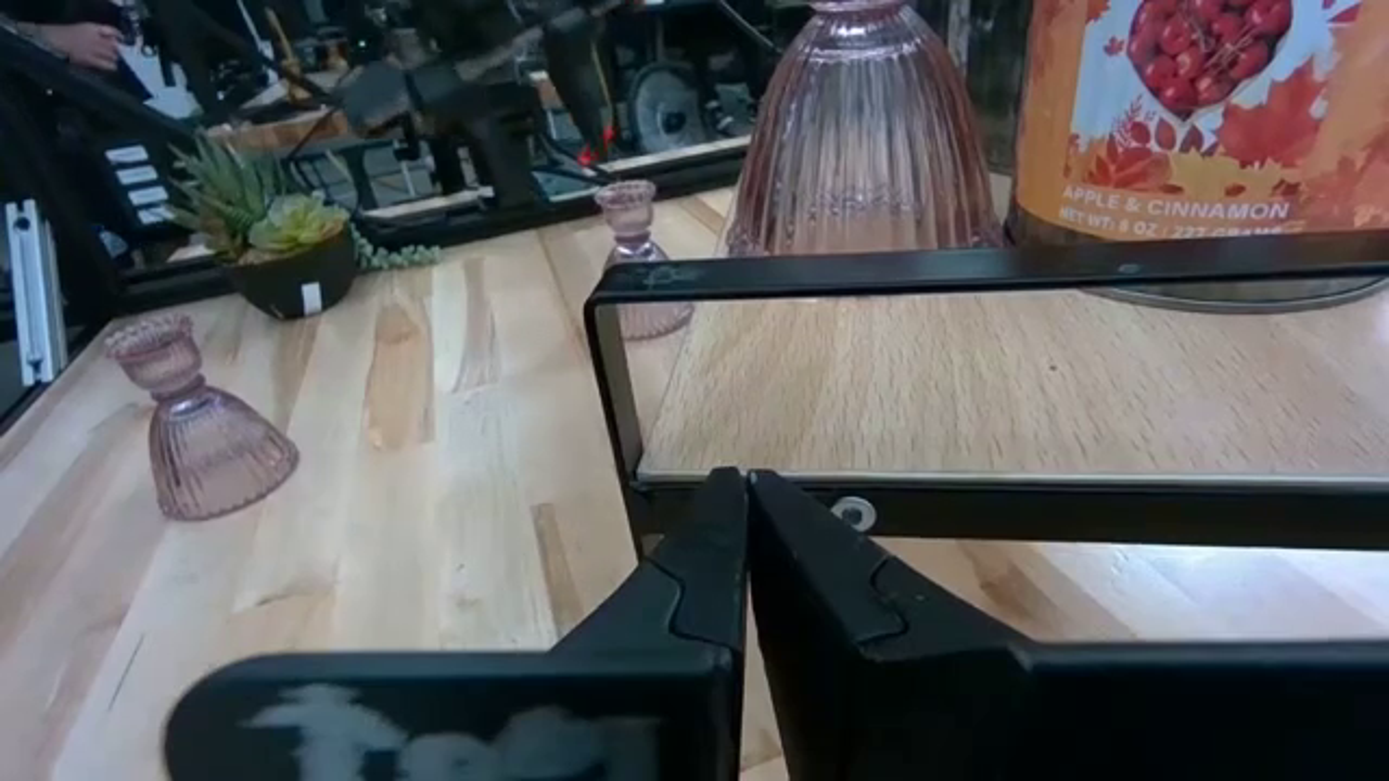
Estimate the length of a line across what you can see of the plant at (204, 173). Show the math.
Physical size ~ 8.7 cm
Edges: (174, 150), (262, 218)
Size in pixels = sqrt((262 - 174)**2 + (218 - 150)**2) = 111 px
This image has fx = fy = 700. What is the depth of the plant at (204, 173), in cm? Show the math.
Depth = focal length * physical size / size in pixels = 700 * 8.7 / 111 = 54.9 cm
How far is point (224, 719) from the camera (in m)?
0.036
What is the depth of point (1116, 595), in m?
0.255
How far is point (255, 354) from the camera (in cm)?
52.3
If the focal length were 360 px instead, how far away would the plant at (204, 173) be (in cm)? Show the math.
Depth = focal length * physical size / size in pixels = 360 * 8.7 / 111 = 28.2 cm
